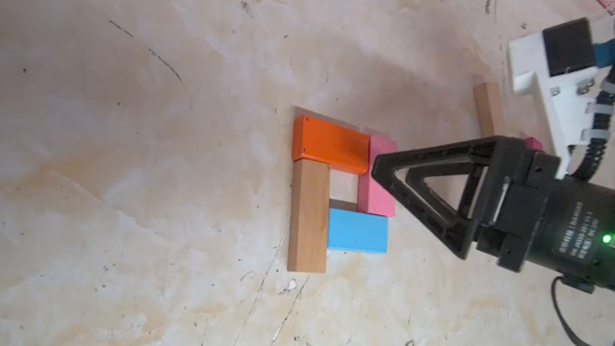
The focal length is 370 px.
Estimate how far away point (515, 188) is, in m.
0.202
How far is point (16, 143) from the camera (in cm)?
18.2
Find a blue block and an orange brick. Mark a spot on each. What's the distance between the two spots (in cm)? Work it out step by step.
Blue block: at (358, 231), depth: about 28.0 cm
Orange brick: at (325, 143), depth: about 26.9 cm
Gap across the image: about 6.6 cm
Depth gap = 28.0 - 26.9 = 1.1 cm
Distance = sqrt(gap across the image^2 + depth gap^2) = sqrt(6.6^2 + 1.1^2) = 6.7 cm
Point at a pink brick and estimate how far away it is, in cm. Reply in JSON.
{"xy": [376, 201], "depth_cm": 29.1}
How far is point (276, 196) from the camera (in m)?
0.260
